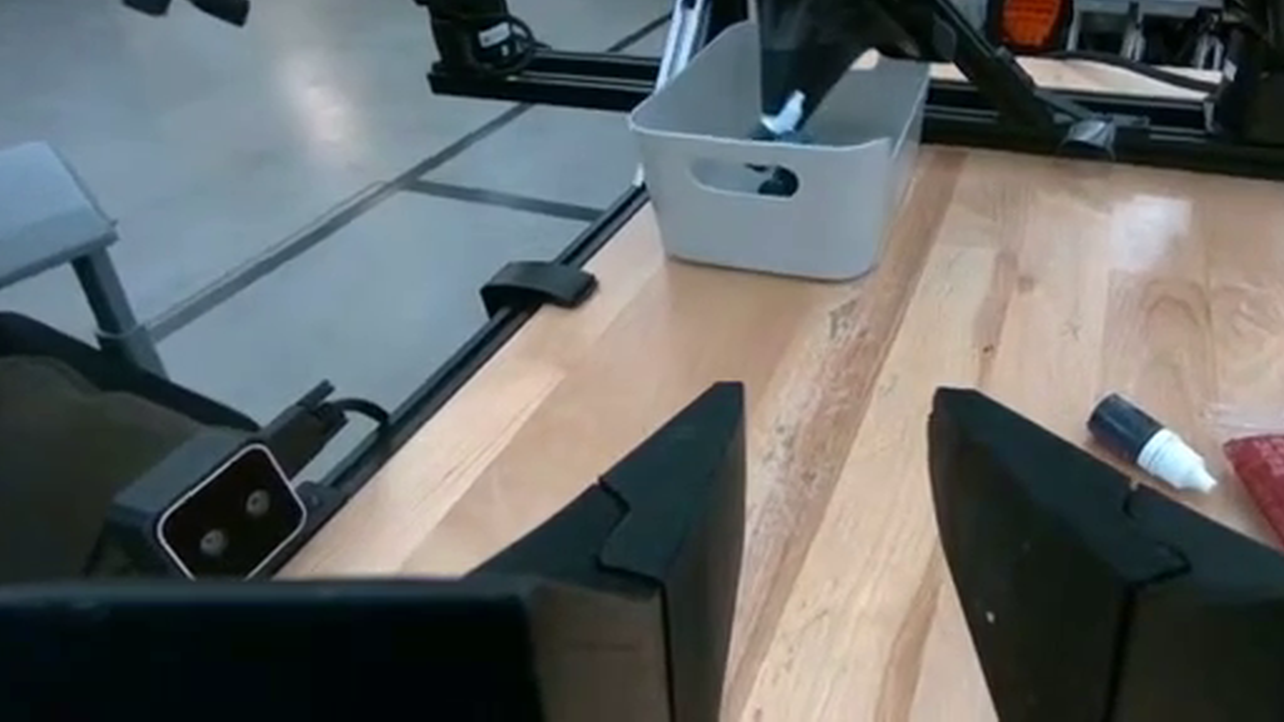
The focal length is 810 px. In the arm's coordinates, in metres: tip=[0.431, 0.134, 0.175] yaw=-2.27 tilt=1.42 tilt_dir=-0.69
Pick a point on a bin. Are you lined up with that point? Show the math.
Bin: at (816, 196)
Spot straight below the gripper: below the image
Offset right in the image: about 0.012 m
Offset up in the image: about 0.281 m
Image right, in the arm's axes = (cos(yaw), sin(yaw)) = (cos(-2.27), sin(-2.27)) = (-0.644, -0.765)
Image up, in the arm's axes = (-sin(yaw), cos(yaw)) = (0.765, -0.644)
Move = offset right * image right + offset up * image up = 0.012 * (-0.644, -0.765) + 0.281 * (0.765, -0.644) = (0.207, -0.190) m
Target = tip + move = (0.431, 0.134) + (0.207, -0.190) = (0.638, -0.056) m
Distance to move = sqrt(0.207^2 + (-0.190)^2) = 0.281 m
Lined up (within 0.02 m)? 0.281 >= 0.02, so no
